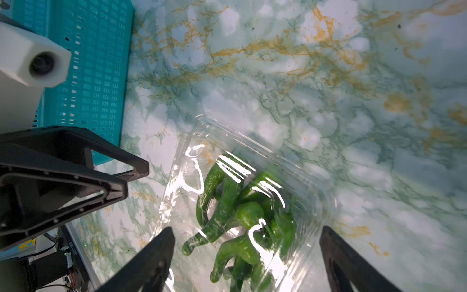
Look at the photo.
How far left/right must the TCP travel to sit in line with the container at (295, 191)? Answer in a sentence. Answer: I'd say 0.053 m right.
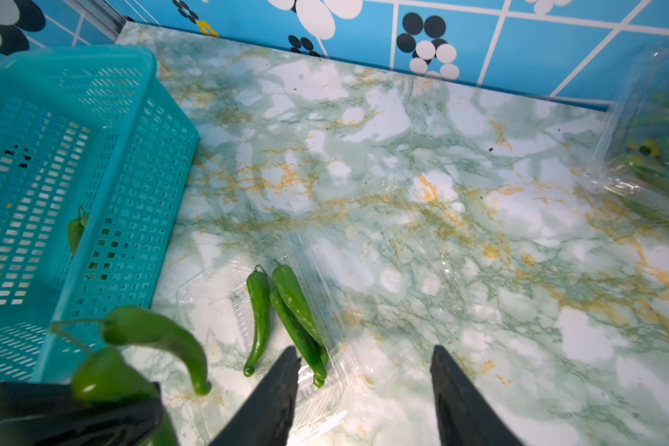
How far left/right must the TCP travel to sit in line with the container at (645, 163)? Answer in a sentence. Answer: I'd say 0.243 m right.
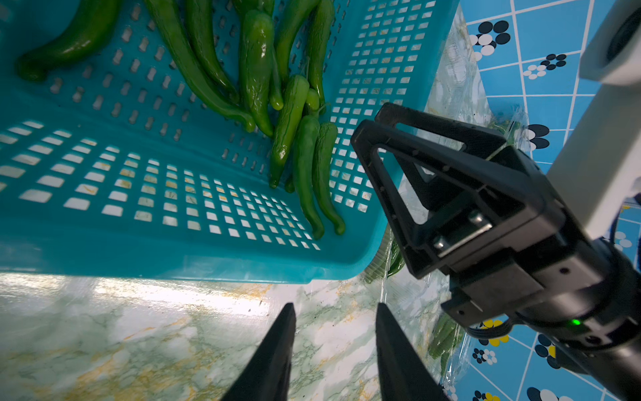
How far left/right must the TCP travel to sit in line with the teal basket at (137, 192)? Answer in a sentence. Answer: I'd say 0.107 m left.
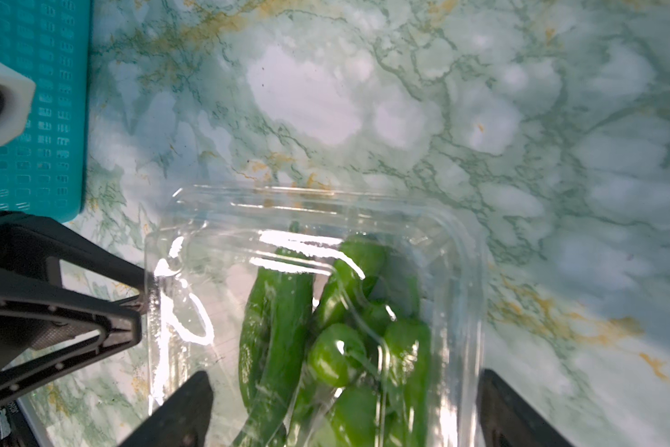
How far left/right must the TCP travel to sit in line with the teal basket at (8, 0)? Answer in a sentence. Answer: I'd say 0.238 m left.
